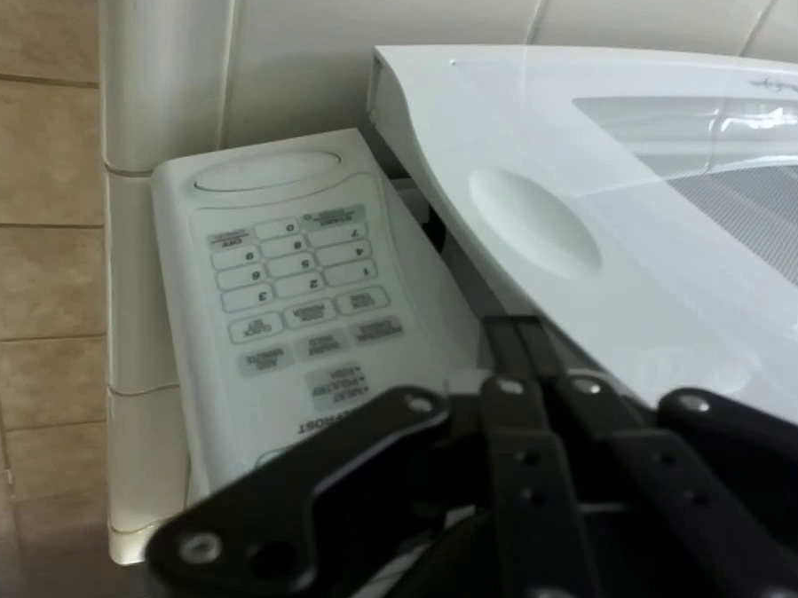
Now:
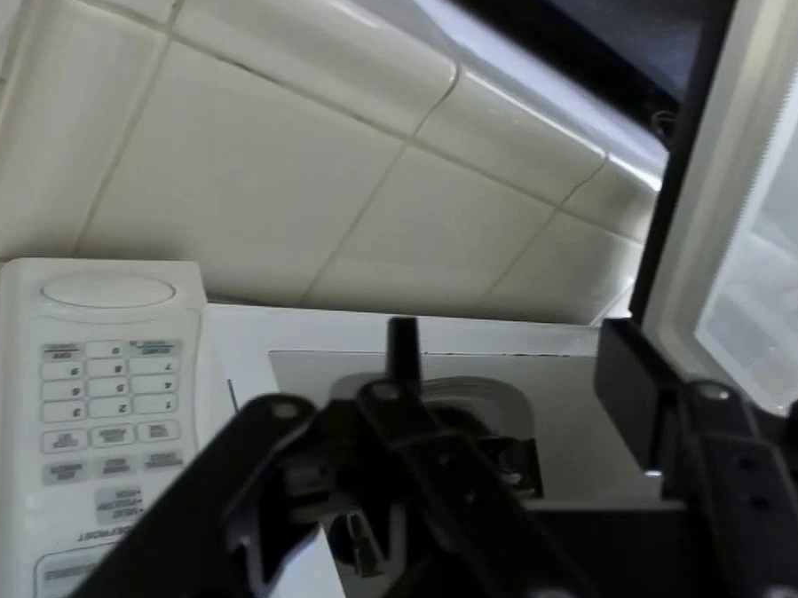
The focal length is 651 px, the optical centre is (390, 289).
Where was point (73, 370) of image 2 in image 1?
[247, 255]
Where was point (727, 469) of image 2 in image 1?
on the gripper
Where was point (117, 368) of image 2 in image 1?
[296, 244]
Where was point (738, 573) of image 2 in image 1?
on the gripper
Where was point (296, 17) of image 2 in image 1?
out of view
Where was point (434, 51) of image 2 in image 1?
out of view
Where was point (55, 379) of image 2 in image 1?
[230, 267]
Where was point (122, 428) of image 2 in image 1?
[318, 305]
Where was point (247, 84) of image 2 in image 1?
out of view
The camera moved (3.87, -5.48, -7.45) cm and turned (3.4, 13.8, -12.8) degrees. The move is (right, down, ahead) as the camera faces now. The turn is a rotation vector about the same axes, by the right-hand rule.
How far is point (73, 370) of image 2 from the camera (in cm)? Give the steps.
In image 1: (247, 255)
Lens distortion: small
Corrected for the turn = (247, 255) rotated by (-3.4, -13.8, 12.8) degrees = (80, 240)
Disparity in y = 240 − 370 = -130 px
Pixels from centre = 240 − 289 = -49 px
Depth = (focal length × move down − pixels from centre × move ahead) / disparity = (651 × (-5.48) − (-49) × (-7.45)) / (-130) = (-3567.48 − 365.05) / (-130) = -3932.53 / (-130) = 30.3 cm
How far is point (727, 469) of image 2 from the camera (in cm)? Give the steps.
In image 1: it moves with the camera, so can't triangulate
Depth by eye ≈ 9.5 cm
